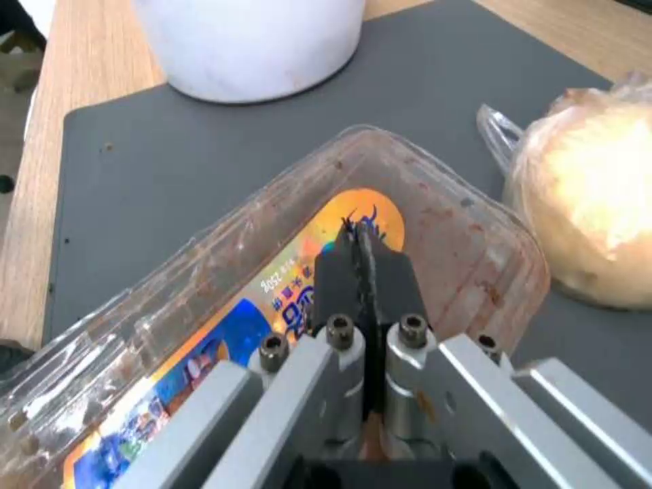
Question: How much more distant than the spot at pixel (239,187) is the spot at pixel (451,45)? A rough figure will do.
Answer: roughly 78 millimeters

Question: Q: distance between the spot at pixel (370,96) and the spot at pixel (51,187)? A rough figure will do.
Answer: roughly 221 millimeters

Question: Compute the depth of the spot at pixel (71,176) in camera coordinates. A rough figure will do.
Answer: roughly 215 millimeters

Question: How far from the camera would you say the spot at pixel (337,378) is? A rough figure will do.
Answer: roughly 86 millimeters

Question: Out of the spot at pixel (449,37) and the spot at pixel (51,187), which one is the farther away?
Answer: the spot at pixel (449,37)

